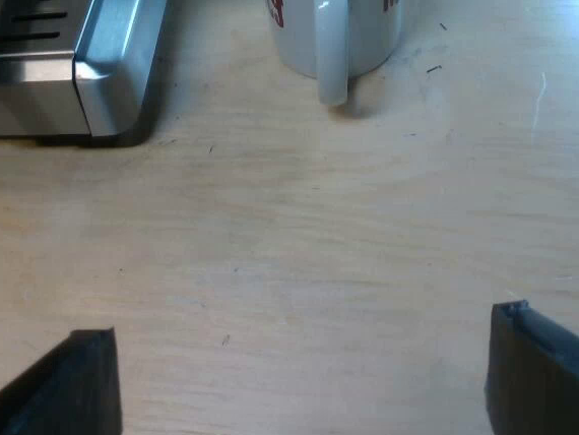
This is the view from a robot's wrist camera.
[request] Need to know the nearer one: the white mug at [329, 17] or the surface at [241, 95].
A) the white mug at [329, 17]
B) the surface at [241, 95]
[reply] A) the white mug at [329, 17]
